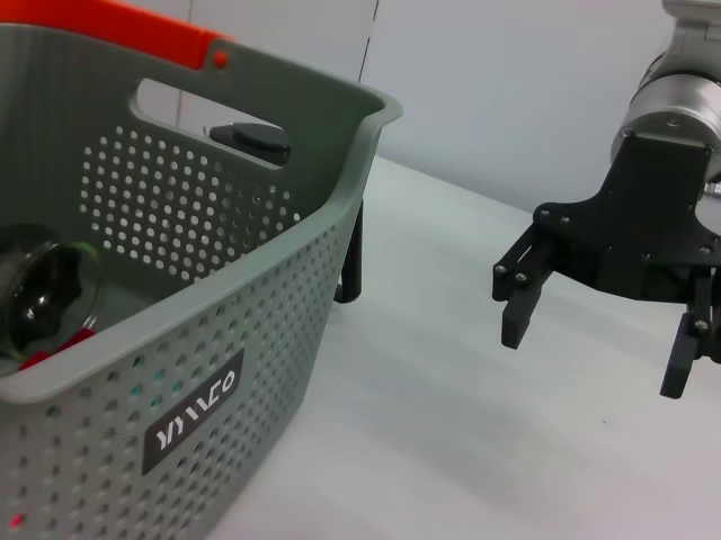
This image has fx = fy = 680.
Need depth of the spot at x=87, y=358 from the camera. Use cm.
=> about 16.7 cm
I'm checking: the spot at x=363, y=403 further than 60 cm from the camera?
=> no
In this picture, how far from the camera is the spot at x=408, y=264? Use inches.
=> about 25.4 in
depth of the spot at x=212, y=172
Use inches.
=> about 16.7 in
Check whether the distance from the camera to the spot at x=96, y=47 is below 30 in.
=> yes
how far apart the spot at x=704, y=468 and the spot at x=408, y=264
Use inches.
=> about 11.5 in
